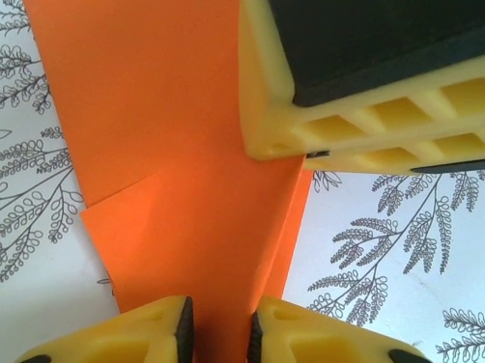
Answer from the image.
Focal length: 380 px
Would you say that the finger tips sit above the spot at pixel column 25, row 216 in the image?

No.

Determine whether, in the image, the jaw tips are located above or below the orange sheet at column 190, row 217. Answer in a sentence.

In the image, the jaw tips are below the orange sheet at column 190, row 217.

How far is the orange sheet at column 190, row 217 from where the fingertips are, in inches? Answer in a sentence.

The gap between the jaw tips and the orange sheet at column 190, row 217 is about 1.1 inches.

